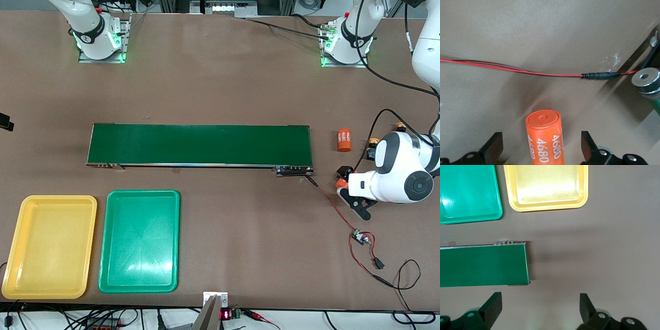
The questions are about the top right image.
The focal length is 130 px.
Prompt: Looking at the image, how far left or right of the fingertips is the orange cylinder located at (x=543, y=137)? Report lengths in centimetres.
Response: right 0.1

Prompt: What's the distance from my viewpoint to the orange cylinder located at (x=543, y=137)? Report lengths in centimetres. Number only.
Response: 15.2

